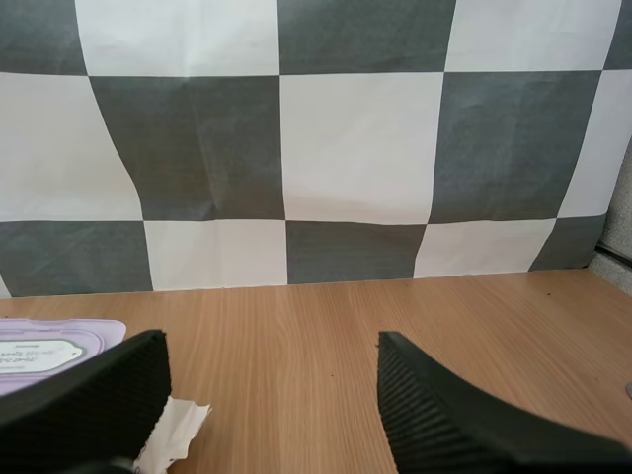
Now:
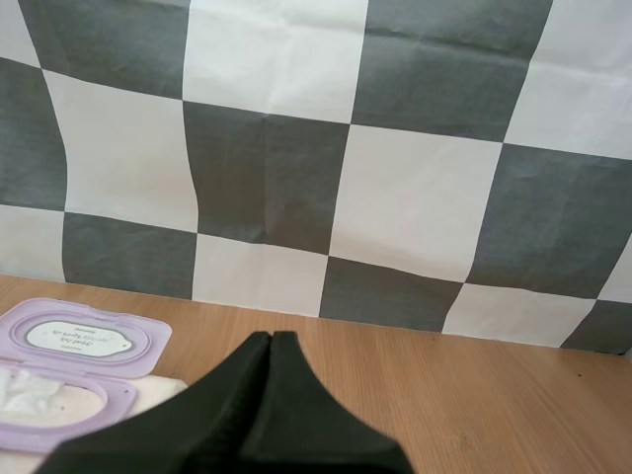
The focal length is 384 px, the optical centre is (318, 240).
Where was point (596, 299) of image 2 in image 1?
[556, 218]
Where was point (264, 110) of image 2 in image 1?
[182, 73]
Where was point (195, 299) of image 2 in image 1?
[156, 290]
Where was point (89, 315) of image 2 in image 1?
[29, 329]
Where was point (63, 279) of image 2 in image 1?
[8, 295]
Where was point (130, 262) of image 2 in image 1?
[78, 263]
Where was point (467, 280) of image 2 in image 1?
[429, 221]
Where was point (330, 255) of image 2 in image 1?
[287, 219]
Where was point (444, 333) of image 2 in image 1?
[416, 277]
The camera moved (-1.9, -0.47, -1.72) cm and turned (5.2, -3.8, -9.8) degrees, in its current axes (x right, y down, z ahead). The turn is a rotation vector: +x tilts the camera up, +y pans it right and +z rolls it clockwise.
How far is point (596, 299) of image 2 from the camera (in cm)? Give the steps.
In image 1: (556, 218)
Lens distortion: small
Corrected for the turn = (556, 218) rotated by (-5.2, 3.8, 9.8) degrees = (591, 298)
Shift in x = 591 − 596 = -5 px, too small to triangulate
Estimated depth ≈ 44.9 cm
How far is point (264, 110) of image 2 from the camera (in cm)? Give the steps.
In image 1: (182, 73)
Lens distortion: small
Corrected for the turn = (182, 73) rotated by (-5.2, 3.8, 9.8) degrees = (240, 98)
Shift in x = 240 − 264 = -24 px
Pixels from centre = 240 − 318 = -78 px
Depth = (focal length × move right − pixels from centre × move ahead) / shift = (384 × (-1.9) − (-78) × (-1.72)) / (-24) = (-729.6 − 134.16) / (-24) = -863.76 / (-24) = 36.0 cm
